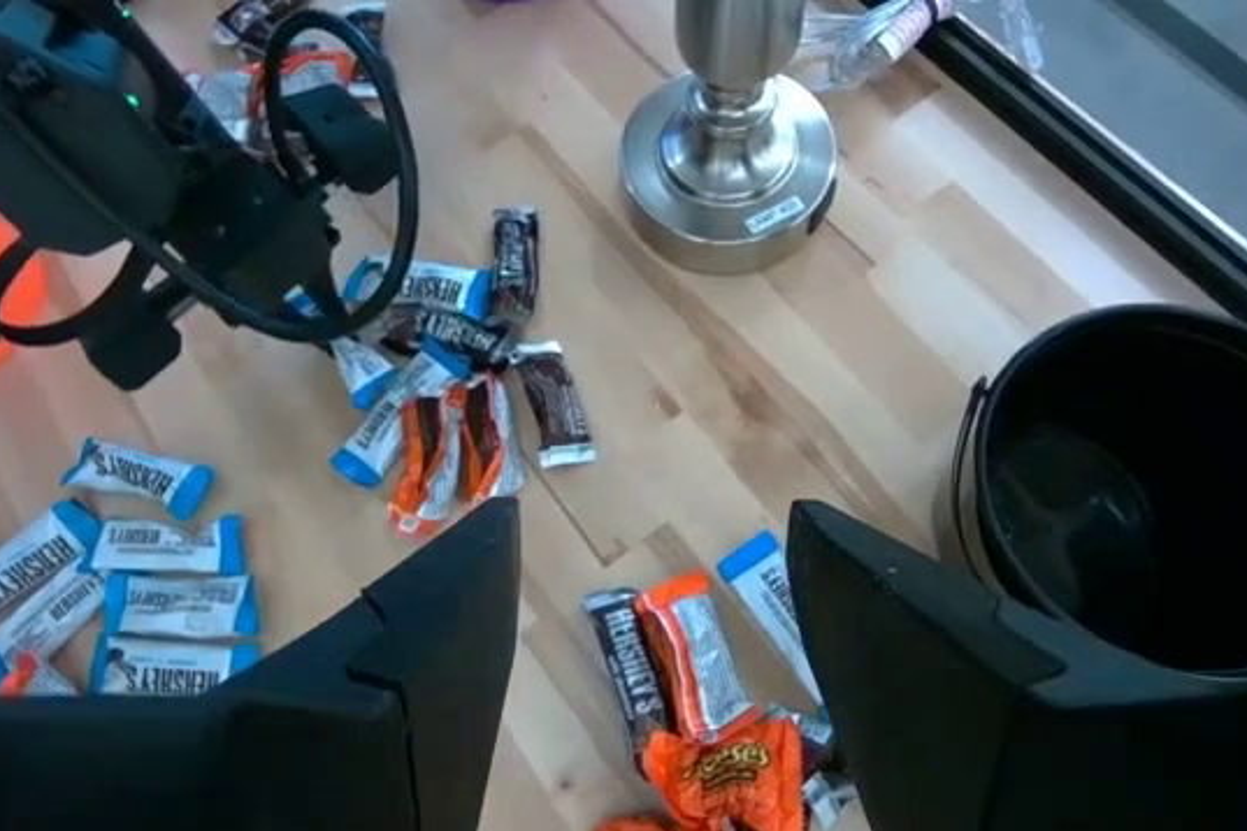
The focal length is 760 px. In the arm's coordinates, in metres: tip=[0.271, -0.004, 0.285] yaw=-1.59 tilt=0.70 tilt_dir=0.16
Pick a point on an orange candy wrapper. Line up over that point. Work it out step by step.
Orange candy wrapper: at (727, 781)
Spot straight below the gripper: (713, 633)
Error right in the picture ≈ 0.003 m
Error up in the picture ≈ -0.066 m
Picture right, in the arm's axes = (cos(yaw), sin(yaw)) = (cos(-1.59), sin(-1.59)) = (-0.019, -1.000)
Picture up, in the arm's axes = (-sin(yaw), cos(yaw)) = (1.000, -0.019)
Move = error right × picture right + error up × picture up = 0.003 × (-0.019, -1.000) + (-0.066) × (1.000, -0.019) = (-0.066, -0.002) m
Target = tip + move = (0.271, -0.004) + (-0.066, -0.002) = (0.205, -0.006) m
Length of the move = √((-0.066)² + (-0.002)²) = 0.066 m
Already lined up (within 0.02 m)? 0.066 ≥ 0.02, so no
